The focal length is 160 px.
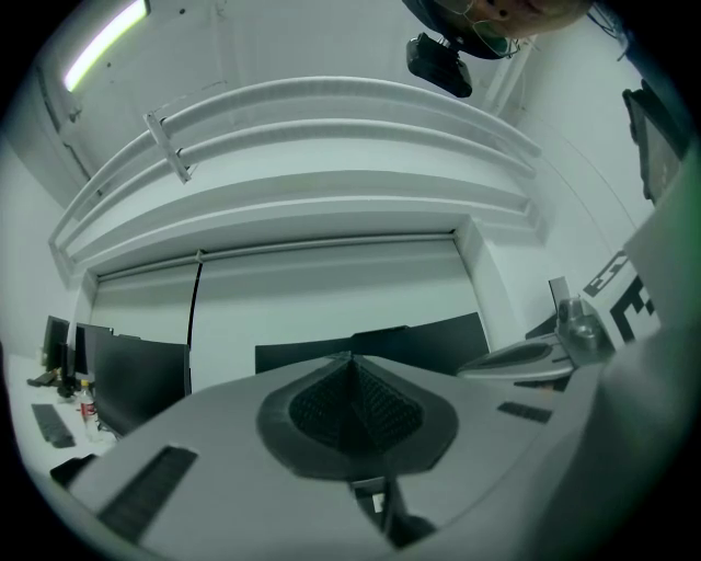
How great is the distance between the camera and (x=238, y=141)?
1.718 feet

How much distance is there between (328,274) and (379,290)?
11.41 inches

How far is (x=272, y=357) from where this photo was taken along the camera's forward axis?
0.948ft

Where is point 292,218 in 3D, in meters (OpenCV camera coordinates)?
(-0.296, -0.303, 0.784)

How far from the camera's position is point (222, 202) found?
2.533 ft

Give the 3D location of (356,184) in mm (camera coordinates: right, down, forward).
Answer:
(29, -541, 879)

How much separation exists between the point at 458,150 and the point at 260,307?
1373 millimetres

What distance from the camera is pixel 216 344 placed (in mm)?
670

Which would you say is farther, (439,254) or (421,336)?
(439,254)

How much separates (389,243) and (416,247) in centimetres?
18.6

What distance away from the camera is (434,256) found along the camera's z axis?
39.40 inches

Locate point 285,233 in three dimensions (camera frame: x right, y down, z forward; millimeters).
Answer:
(-368, -247, 867)

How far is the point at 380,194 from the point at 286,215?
55.3 cm

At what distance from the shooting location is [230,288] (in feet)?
2.609

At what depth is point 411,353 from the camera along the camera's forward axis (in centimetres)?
31.1

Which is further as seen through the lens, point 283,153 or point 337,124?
point 283,153

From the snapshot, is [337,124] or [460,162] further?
[460,162]

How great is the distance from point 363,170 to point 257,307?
915 millimetres

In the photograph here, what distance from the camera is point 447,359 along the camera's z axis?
12.07 inches

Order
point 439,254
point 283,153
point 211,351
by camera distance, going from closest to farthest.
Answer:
point 211,351 < point 283,153 < point 439,254

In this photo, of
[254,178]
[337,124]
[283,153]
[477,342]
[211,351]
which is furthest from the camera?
[283,153]

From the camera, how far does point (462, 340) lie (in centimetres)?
32.8

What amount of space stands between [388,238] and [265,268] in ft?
2.435
